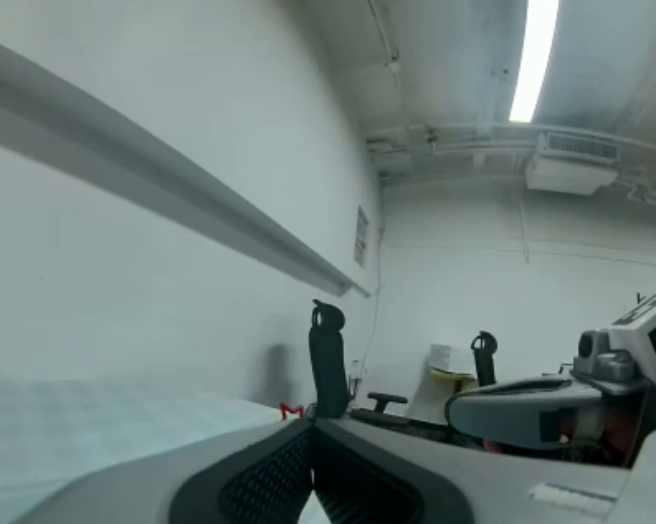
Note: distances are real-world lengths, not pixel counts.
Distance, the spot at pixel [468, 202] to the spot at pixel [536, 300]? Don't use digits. one hundred thirty-five centimetres
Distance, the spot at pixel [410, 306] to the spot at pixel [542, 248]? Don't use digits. one hundred sixty-eight centimetres
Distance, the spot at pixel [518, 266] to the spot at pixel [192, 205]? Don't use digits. three hundred five centimetres
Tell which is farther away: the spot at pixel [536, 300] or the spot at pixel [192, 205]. the spot at pixel [536, 300]
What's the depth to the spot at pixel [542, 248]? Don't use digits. two hundred thirty-nine centimetres
